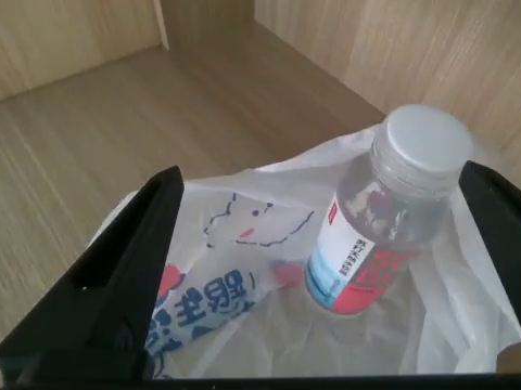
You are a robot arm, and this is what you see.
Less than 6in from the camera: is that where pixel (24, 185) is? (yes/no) No
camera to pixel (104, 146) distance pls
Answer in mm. That's 378mm.
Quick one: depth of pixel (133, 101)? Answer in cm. The depth is 42cm.
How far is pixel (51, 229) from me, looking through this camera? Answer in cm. It's roughly 32cm from the lens.
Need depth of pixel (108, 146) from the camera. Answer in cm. 38cm or so.
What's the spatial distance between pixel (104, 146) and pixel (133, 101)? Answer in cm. I'd say 7cm.
